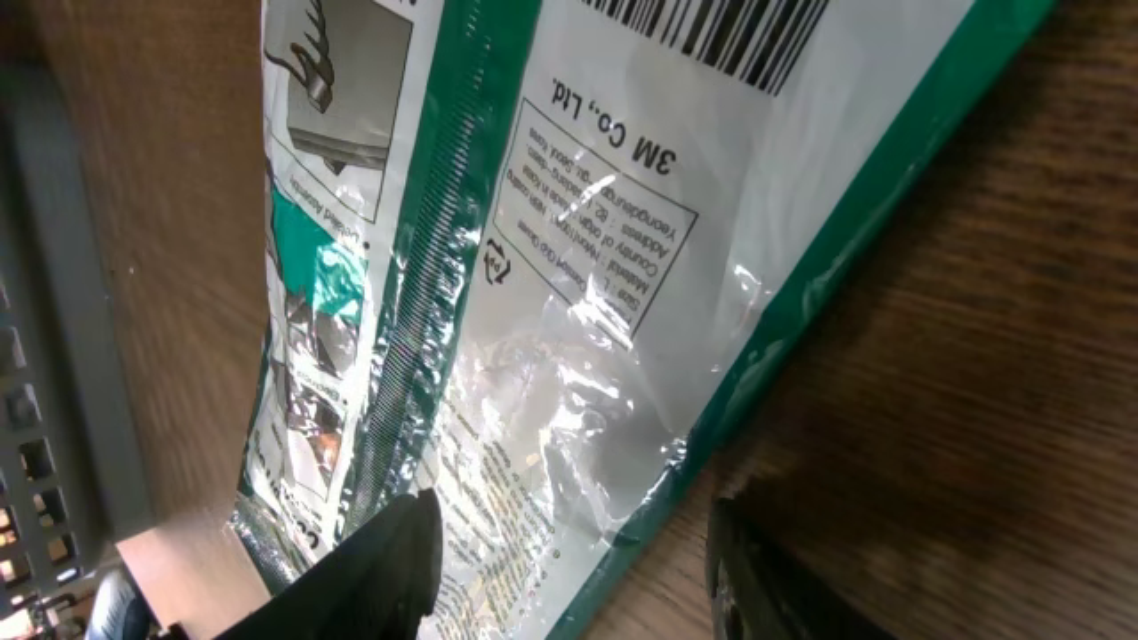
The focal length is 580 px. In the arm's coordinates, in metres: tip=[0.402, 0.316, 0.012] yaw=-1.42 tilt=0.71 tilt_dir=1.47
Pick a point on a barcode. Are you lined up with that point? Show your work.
Barcode: at (744, 36)
Where the gripper would land, going straight down: (603, 501)
Gap right in the picture ≈ 0.021 m
Gap up in the picture ≈ 0.074 m
Picture right, in the arm's axes = (cos(yaw), sin(yaw)) = (cos(-1.42), sin(-1.42)) = (0.150, -0.989)
Picture up, in the arm's axes = (-sin(yaw), cos(yaw)) = (0.989, 0.150)
Move = gap right × picture right + gap up × picture up = 0.021 × (0.150, -0.989) + 0.074 × (0.989, 0.150) = (0.076, -0.010) m
Goal = tip + move = (0.402, 0.316) + (0.076, -0.010) = (0.478, 0.306) m
Length of the move = √(0.076² + (-0.010)²) = 0.077 m
Lined up (within 0.02 m)? 0.077 ≥ 0.02, so no
